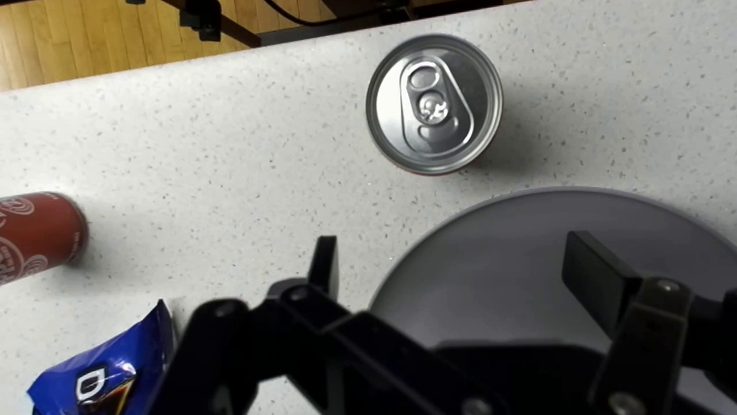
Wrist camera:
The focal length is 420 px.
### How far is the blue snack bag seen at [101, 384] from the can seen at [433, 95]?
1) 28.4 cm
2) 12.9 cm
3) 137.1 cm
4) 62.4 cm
1

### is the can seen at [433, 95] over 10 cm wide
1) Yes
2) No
2

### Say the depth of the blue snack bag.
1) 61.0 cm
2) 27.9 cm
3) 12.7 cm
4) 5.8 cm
2

